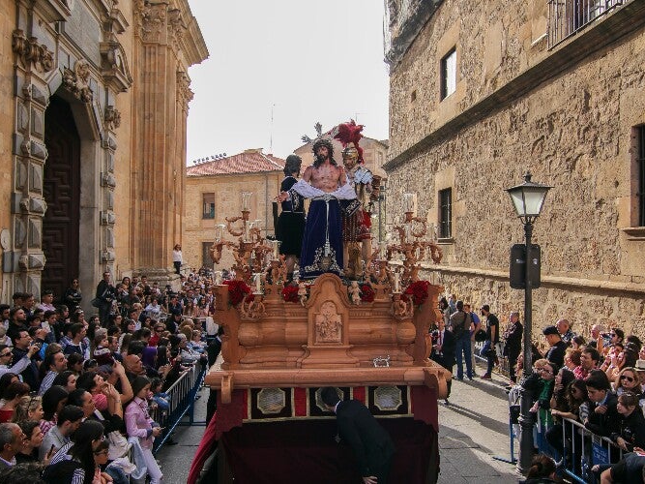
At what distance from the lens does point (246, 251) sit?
625 cm

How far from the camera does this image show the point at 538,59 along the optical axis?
1255 centimetres

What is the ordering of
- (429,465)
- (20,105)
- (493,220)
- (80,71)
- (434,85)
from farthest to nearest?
(434,85)
(493,220)
(80,71)
(20,105)
(429,465)

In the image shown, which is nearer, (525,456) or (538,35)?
(525,456)

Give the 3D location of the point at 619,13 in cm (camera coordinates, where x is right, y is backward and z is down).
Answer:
(462, -953, -356)

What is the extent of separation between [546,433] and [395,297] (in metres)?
2.46

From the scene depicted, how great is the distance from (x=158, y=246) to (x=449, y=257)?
30.1 feet

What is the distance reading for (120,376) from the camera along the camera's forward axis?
242 inches

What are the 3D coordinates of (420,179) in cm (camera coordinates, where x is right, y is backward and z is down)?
(338, -2108, -216)

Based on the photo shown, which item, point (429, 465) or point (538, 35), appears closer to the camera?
point (429, 465)

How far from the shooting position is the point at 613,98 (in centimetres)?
1007

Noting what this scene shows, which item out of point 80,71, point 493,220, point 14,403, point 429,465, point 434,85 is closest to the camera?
point 14,403

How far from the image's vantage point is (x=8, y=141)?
31.0ft

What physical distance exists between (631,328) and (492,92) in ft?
23.1

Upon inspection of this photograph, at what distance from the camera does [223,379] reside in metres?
5.54

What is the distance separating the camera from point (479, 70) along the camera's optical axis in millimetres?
15766

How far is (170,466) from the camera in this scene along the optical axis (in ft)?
24.2

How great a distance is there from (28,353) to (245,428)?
2.57 metres

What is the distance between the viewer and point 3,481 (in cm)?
338

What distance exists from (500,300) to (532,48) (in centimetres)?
566

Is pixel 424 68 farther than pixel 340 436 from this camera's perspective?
Yes

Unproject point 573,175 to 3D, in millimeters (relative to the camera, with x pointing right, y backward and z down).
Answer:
(4645, -11299, -1223)

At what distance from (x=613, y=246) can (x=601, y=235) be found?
1.17 ft
